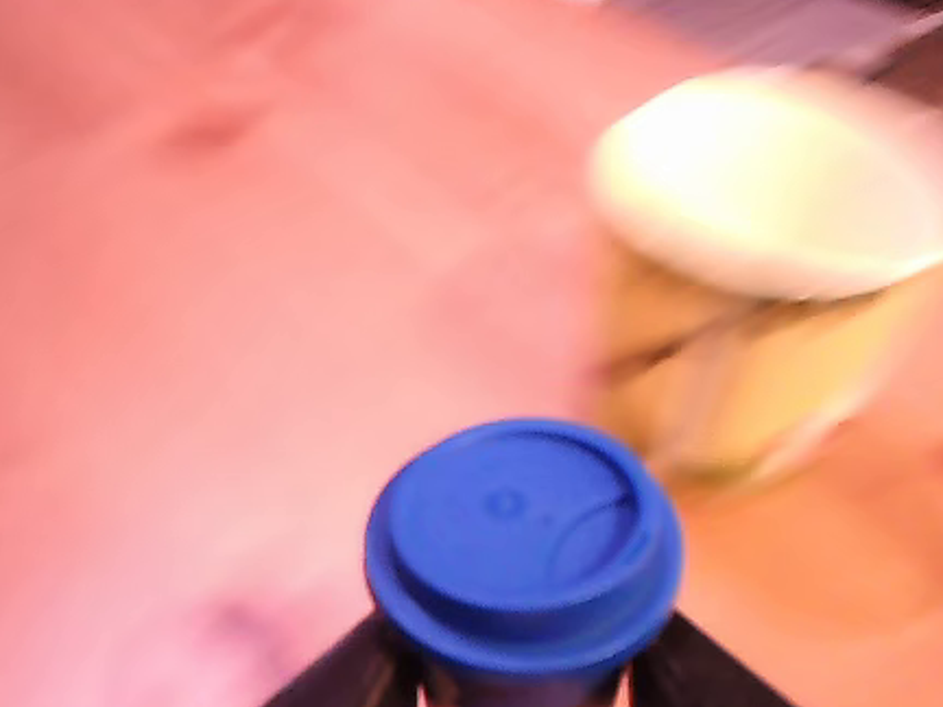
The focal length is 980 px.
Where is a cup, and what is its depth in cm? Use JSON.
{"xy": [522, 544], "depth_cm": 10.1}
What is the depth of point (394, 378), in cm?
29.0
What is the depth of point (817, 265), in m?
0.27
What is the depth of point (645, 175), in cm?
26.0
